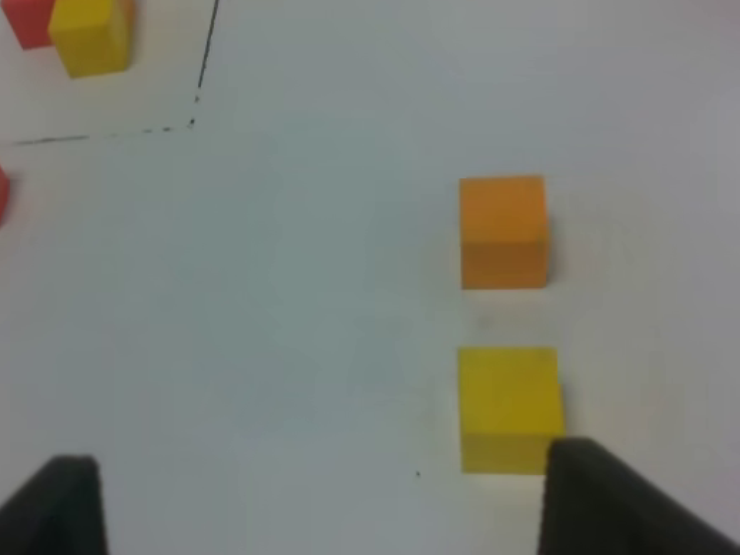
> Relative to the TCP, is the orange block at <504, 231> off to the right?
yep
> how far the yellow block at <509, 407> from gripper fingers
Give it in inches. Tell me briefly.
Around 9.8 inches, I'd say.
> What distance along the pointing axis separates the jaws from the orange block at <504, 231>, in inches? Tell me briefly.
About 11.1 inches, forward only.
